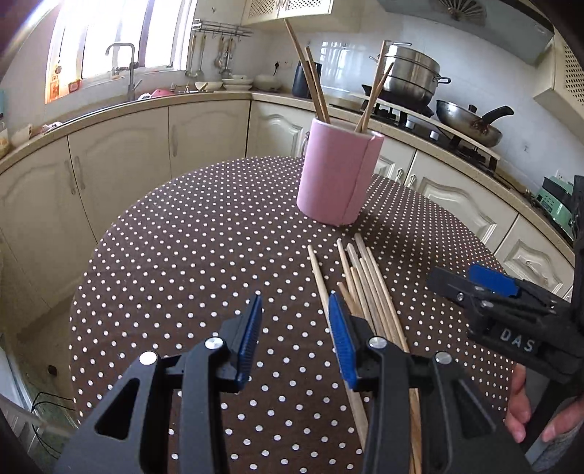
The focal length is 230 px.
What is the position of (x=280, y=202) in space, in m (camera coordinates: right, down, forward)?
(-0.017, -0.052, 0.278)

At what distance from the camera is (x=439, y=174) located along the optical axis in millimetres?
585

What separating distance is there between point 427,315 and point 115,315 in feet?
0.86

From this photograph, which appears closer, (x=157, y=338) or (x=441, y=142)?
(x=157, y=338)

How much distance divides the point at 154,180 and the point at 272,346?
0.94m

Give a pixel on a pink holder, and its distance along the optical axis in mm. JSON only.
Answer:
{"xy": [339, 177], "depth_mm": 222}

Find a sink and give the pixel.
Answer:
[108,107]

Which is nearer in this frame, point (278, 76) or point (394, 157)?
point (394, 157)

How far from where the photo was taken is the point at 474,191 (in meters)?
0.52

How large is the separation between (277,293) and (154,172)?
90.1 centimetres

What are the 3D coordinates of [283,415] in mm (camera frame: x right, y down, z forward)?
(-6, 100, 103)

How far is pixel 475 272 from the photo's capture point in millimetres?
165

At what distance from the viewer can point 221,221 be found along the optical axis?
0.23 meters

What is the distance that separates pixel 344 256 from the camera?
0.21m

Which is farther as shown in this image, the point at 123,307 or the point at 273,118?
the point at 273,118

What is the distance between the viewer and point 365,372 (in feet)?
0.22

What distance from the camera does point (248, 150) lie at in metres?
1.12

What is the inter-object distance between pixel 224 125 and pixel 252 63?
87.7 cm

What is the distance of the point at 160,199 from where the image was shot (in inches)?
9.57

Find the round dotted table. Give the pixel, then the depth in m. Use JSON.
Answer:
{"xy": [182, 255], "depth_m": 0.184}
